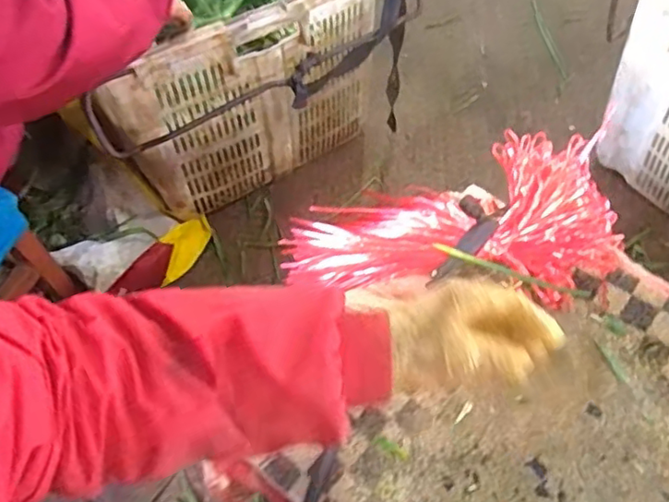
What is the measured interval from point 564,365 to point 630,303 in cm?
9.9

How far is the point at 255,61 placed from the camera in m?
0.842

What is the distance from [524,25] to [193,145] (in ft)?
2.578

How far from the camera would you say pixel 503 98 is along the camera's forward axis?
1185 mm

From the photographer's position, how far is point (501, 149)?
0.631 metres

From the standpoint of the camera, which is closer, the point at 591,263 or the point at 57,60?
the point at 57,60

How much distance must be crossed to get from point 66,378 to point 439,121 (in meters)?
0.953

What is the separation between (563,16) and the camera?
130.0cm

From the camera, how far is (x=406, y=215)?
68.3cm

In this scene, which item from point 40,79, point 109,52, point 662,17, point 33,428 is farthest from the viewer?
point 662,17

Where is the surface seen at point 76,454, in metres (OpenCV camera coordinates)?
(-0.140, 0.111, 0.342)

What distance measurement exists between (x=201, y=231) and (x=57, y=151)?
36.0 centimetres

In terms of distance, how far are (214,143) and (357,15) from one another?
0.286 meters

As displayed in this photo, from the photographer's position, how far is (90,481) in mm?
358

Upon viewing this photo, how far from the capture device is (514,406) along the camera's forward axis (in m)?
0.560

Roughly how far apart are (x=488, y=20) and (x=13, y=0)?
3.443 ft

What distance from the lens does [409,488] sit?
52.9 cm

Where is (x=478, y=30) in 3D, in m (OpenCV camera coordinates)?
(0.308, -0.471, 1.287)

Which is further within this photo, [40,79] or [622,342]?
[622,342]

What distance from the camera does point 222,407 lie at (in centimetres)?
35.1

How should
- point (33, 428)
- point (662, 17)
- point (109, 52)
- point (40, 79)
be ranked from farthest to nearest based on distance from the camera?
point (662, 17) → point (109, 52) → point (40, 79) → point (33, 428)

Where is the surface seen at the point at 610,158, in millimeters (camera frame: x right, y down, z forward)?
(476, -160, 1023)

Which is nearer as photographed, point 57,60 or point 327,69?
point 57,60
